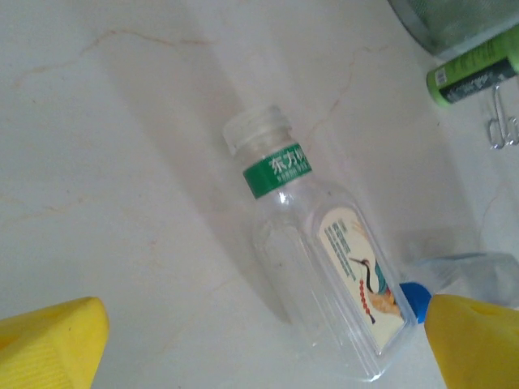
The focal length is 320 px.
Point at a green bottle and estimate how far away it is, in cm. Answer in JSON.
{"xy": [489, 64], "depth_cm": 33.7}
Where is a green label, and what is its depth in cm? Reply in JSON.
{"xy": [280, 168], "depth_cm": 17.8}
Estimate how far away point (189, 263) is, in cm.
18.4
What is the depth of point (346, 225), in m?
0.177
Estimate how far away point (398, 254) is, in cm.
28.8
